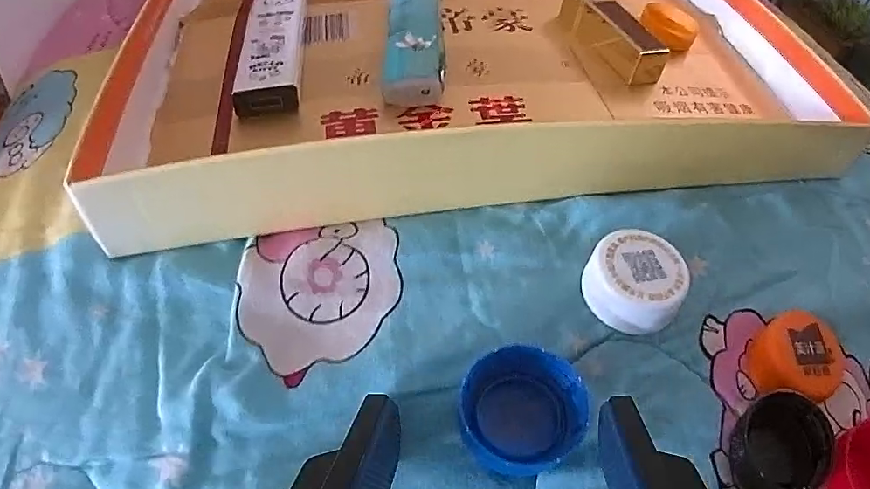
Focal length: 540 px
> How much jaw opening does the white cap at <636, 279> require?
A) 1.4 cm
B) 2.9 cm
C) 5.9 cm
B
